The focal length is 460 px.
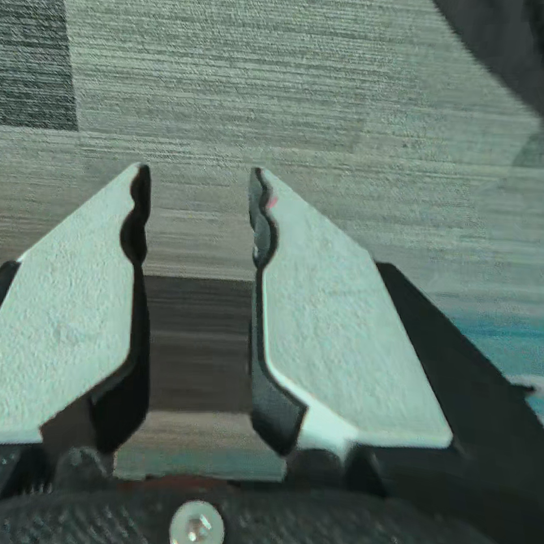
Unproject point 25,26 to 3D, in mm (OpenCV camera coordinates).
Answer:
(-419, -419, 672)

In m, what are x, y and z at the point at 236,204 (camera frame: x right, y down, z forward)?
(-0.090, -0.166, 1.059)

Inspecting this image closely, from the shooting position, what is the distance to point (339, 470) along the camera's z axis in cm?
6.5

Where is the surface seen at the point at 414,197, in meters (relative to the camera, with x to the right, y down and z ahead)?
(0.317, -0.184, 1.101)

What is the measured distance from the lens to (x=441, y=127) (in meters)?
0.951

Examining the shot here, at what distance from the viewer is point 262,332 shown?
8.3cm

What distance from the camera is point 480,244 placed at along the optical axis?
1.259 m

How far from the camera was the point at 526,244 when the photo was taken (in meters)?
1.275

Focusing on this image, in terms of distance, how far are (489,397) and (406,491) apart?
0.074 feet

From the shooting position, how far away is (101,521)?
0.052 metres

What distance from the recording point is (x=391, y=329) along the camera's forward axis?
0.280 feet

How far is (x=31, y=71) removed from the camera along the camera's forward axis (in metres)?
0.735

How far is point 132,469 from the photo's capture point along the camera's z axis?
2.533 meters
